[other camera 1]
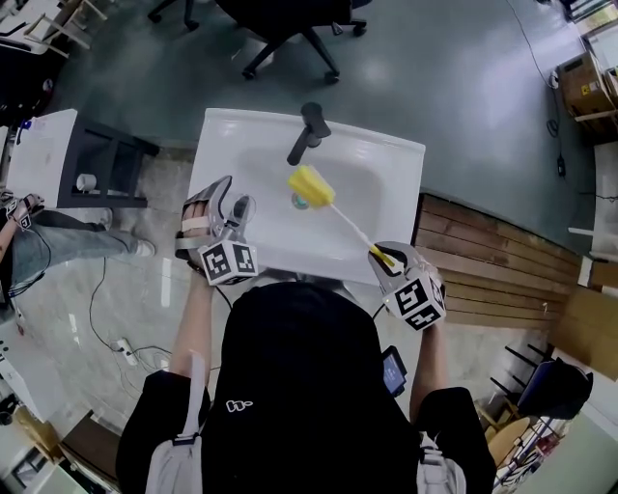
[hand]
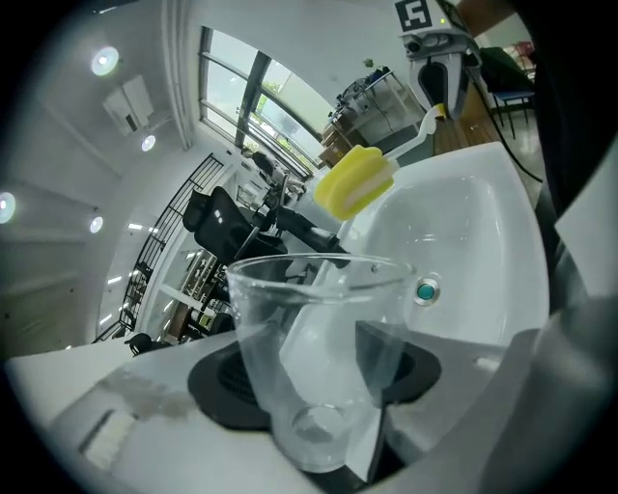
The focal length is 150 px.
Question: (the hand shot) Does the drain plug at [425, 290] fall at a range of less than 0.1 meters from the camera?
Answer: no

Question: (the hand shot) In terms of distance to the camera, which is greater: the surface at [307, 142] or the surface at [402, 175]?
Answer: surface at [307, 142]

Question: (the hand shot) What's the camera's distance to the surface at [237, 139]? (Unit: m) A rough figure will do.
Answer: 3.4

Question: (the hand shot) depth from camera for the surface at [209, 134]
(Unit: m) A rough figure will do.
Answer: 3.2

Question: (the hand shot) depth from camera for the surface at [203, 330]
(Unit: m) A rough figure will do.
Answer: 1.1

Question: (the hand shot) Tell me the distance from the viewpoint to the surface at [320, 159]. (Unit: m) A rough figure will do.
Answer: 2.2

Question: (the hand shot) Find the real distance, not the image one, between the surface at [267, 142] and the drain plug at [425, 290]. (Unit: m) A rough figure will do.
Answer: 4.6

